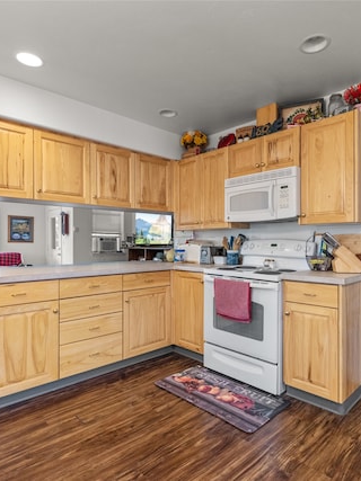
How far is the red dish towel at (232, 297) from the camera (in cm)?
253.6
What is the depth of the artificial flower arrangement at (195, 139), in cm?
364.3
